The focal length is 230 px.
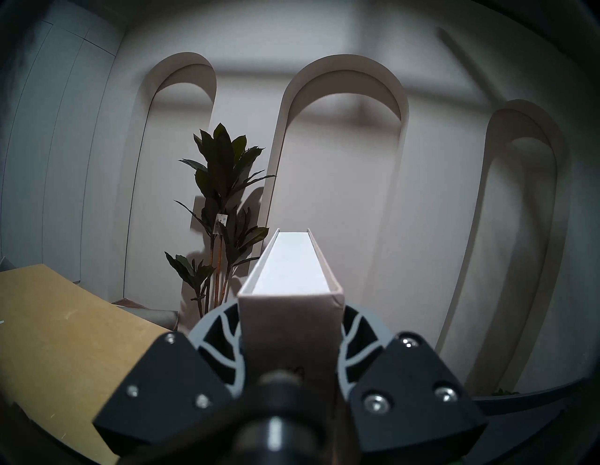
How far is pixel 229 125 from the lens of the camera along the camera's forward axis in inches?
58.75

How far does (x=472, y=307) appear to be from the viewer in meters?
1.434

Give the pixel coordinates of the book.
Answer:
(290, 292)

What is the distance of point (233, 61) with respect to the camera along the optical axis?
1.467m

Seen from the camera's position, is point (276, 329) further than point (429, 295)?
No

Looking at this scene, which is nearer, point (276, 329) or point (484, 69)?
point (276, 329)

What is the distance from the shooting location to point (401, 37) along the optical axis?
4.121ft

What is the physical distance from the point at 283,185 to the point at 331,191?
0.351m

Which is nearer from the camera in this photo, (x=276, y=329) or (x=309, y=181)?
(x=276, y=329)

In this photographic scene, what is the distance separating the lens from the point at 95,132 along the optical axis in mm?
1728

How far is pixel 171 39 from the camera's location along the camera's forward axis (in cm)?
155.3

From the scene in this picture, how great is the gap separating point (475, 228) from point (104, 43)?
11.048 feet

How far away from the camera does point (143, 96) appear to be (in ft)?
5.602

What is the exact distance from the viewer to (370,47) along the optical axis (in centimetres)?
129.8

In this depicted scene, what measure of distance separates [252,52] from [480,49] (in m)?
1.578

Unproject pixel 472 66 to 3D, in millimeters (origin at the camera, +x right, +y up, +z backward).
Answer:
(1146, 1071, -1180)

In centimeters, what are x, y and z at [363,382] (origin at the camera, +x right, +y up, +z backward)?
(1.9, -4.3, -6.0)

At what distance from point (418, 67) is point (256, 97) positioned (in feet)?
3.475
